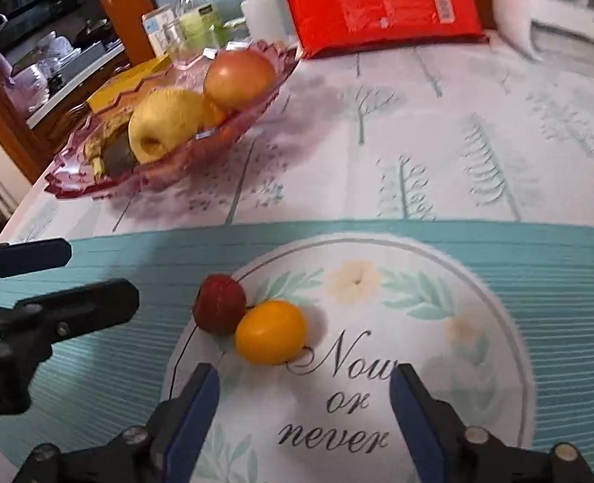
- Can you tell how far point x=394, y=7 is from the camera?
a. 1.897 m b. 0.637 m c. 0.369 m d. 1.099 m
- c.
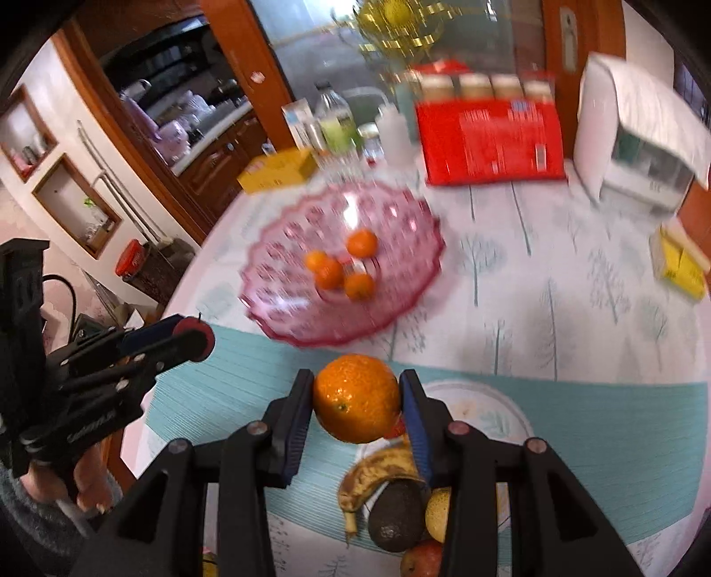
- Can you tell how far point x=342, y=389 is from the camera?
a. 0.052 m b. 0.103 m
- b.
